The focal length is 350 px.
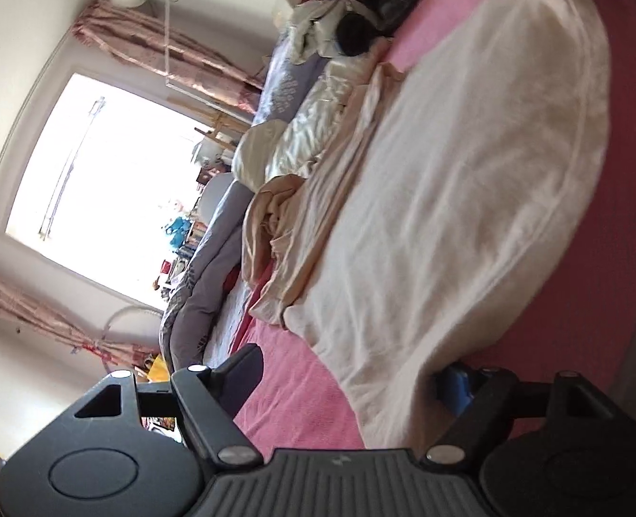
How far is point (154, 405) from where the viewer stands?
0.090m

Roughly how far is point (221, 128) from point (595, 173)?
2721 mm

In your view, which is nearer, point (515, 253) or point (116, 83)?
point (515, 253)

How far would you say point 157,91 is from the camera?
2321 mm

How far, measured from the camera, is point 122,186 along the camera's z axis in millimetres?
2940

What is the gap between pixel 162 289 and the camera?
9.453 ft

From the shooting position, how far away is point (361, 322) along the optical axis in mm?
209

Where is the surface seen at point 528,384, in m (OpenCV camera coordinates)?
(0.060, 0.036, 0.085)

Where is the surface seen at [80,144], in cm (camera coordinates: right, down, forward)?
(-227.5, -108.8, 270.1)

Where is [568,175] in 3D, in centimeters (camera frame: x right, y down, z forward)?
(10.6, -3.7, 12.1)

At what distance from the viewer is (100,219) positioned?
2.896 metres

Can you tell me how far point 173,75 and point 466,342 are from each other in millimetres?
2711

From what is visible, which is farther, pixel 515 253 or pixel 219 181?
pixel 219 181

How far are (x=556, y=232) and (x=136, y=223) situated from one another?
344.4cm

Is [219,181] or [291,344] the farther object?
[219,181]

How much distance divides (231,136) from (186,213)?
910mm

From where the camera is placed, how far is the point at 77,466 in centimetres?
4.8

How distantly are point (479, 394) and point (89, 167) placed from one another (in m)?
3.610

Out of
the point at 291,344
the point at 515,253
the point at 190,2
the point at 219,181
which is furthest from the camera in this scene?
the point at 190,2

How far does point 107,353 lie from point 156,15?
8.934ft

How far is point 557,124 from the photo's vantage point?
5.21 inches

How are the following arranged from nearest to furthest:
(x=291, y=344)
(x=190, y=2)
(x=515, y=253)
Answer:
(x=515, y=253) < (x=291, y=344) < (x=190, y=2)

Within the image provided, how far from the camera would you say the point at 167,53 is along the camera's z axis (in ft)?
6.966
